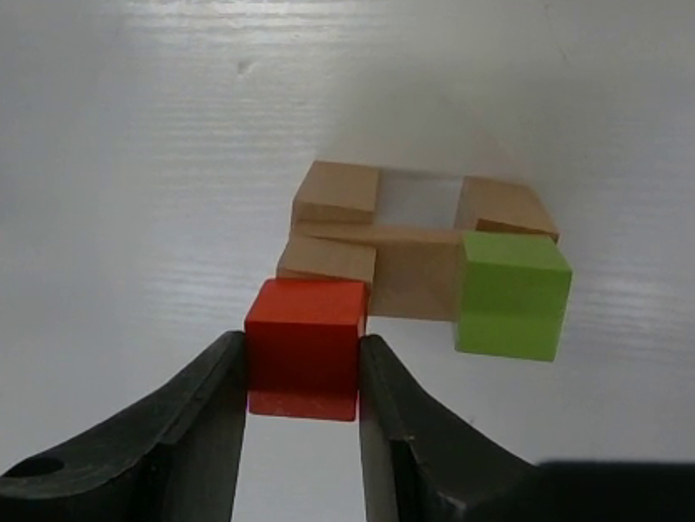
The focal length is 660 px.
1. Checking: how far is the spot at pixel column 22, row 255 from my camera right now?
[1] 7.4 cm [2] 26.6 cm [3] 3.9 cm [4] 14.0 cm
2
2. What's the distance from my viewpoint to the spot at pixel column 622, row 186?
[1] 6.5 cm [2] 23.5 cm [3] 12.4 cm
2
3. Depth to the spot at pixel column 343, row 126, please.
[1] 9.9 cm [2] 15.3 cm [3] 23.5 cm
3
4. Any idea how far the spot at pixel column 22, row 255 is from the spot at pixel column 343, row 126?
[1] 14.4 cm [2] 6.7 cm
1
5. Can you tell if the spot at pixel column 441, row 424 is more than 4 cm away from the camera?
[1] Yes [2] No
1
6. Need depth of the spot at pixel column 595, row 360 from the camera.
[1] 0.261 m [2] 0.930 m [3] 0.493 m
1
